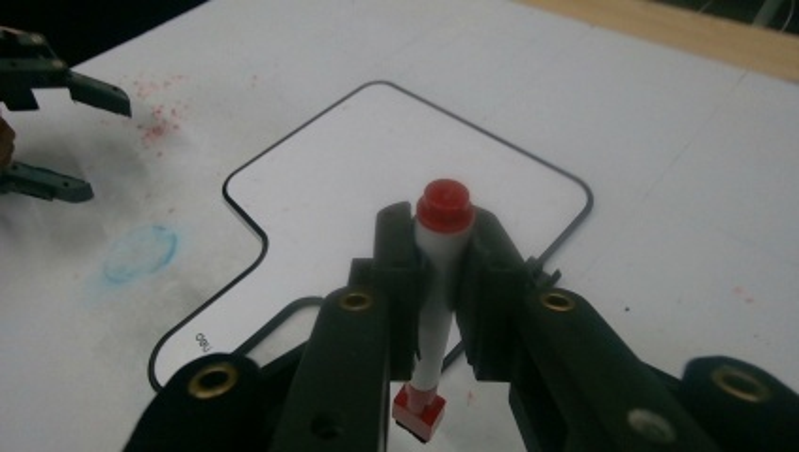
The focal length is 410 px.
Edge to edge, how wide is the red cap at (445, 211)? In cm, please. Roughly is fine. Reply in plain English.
Best guess: 1cm.
